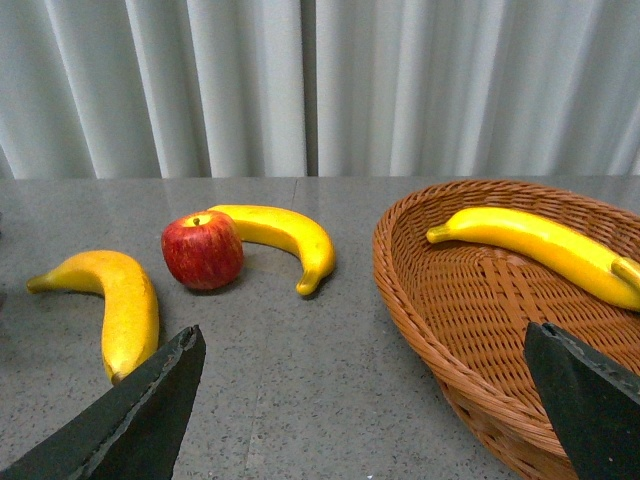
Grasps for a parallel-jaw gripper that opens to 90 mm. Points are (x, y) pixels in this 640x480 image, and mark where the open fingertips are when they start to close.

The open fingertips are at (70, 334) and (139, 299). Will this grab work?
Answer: No

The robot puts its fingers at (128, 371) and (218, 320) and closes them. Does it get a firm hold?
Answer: No

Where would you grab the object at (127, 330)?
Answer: [[98, 320], [160, 291]]

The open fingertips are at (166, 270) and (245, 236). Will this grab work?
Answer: Yes

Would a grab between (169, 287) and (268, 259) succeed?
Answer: No

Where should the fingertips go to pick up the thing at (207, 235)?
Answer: [[157, 266], [245, 235]]

